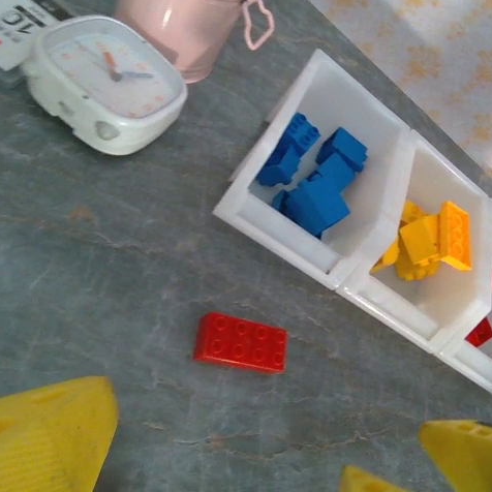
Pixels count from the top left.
### can u tell if the white clock is left or right of gripper
[a] right
[b] left
[b] left

### Estimate the vertical offset, in the tool frame, from the end-effector axis to the white clock.
[a] up 2.0 inches
[b] down 2.0 inches
[a] up 2.0 inches

### How far ahead of the fingertips is the white clock, measured along the gripper's pointing direction?
[a] 9.3 inches
[b] 17.8 inches
[a] 9.3 inches

